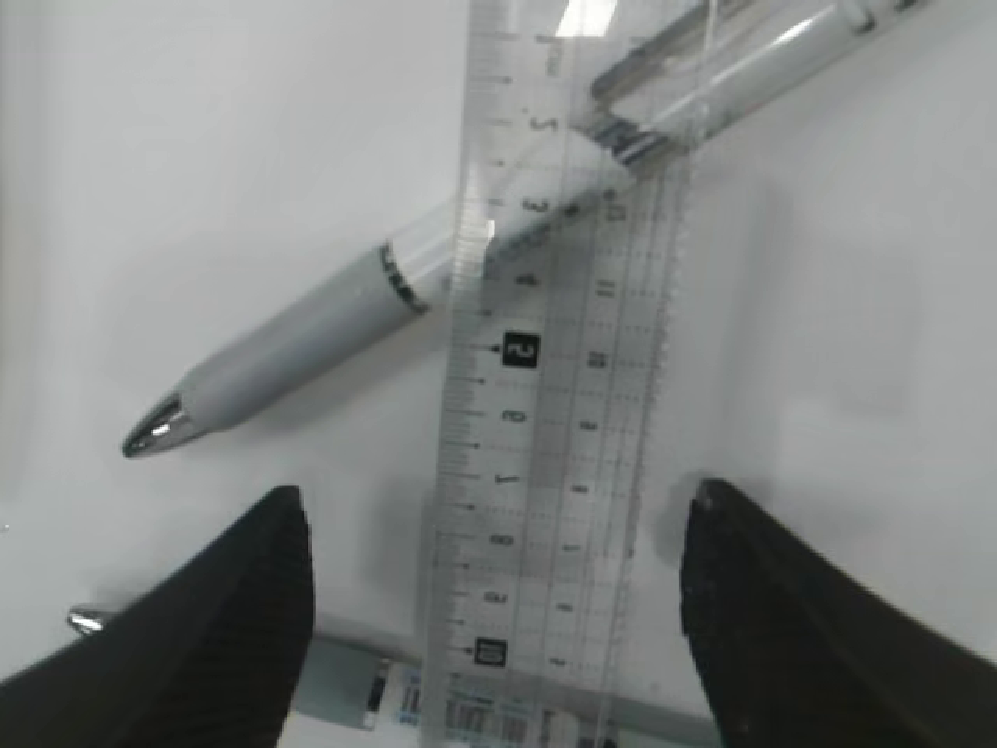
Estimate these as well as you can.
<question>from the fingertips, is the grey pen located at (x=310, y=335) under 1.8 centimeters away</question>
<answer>No.</answer>
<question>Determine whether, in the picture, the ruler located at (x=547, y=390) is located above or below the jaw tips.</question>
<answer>Above.</answer>
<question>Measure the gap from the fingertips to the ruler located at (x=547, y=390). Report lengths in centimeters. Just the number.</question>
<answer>2.4</answer>
